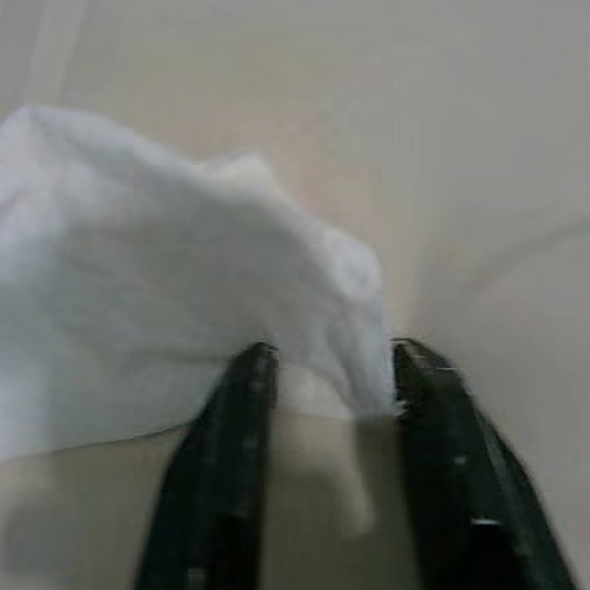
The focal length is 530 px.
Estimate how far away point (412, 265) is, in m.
0.113
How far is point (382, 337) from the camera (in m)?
0.093
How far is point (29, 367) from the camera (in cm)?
10.9
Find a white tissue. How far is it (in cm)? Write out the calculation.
Pixel: (80, 344)
Opposite edges: (94, 116), (142, 434)
Span in the image = sqrt((142 - 94)**2 + (434 - 116)**2) = 322 px
True span ~ 6.2 cm
Depth = focal length * true span / span in the image = 530 * 6.2 / 322 = 10.2 cm
